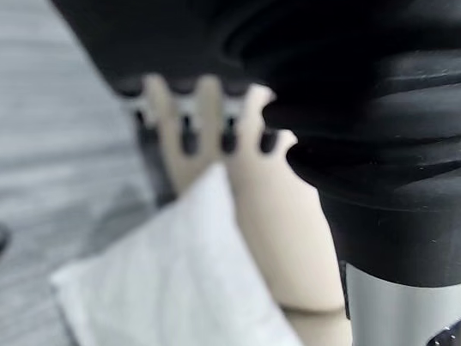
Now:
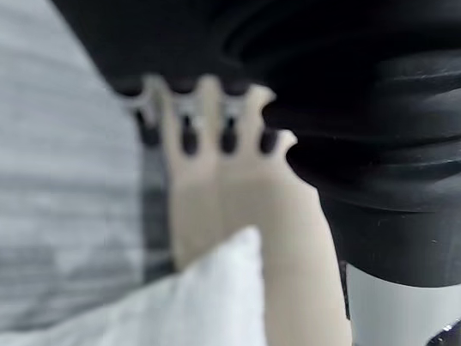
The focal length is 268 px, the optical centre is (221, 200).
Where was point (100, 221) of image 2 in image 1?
[112, 174]
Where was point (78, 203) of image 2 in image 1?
[90, 164]
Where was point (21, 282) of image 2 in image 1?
[71, 229]
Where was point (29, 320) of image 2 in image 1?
[86, 252]
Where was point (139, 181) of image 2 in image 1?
[133, 133]
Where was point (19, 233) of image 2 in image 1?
[56, 196]
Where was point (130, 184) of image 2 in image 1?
[126, 137]
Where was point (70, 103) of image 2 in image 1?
[52, 76]
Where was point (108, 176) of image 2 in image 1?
[106, 135]
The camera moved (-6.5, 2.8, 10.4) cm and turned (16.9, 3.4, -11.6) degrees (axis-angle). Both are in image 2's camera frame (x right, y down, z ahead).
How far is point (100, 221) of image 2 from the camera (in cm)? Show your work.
Match in image 1: (112, 174)
Lens distortion: small
Corrected for the turn = (112, 174) rotated by (-16.9, -3.4, 11.6) degrees = (92, 230)
Disparity in y = 230 - 221 = 9 px, too small to triangulate
Depth by eye ≈ 50.2 cm
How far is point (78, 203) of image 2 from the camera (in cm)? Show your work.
Match in image 1: (90, 164)
Lens distortion: small
Corrected for the turn = (90, 164) rotated by (-16.9, -3.4, 11.6) degrees = (73, 215)
Disparity in y = 215 - 203 = 12 px
Pixels from centre = 215 - 200 = 15 px
Depth = (focal length × move down - pixels from centre × move ahead) / disparity = (268 × 2.8 - 15 × 10.4) / 12 = (750.4 - 156) / 12 = 594.4 / 12 = 49.5 cm
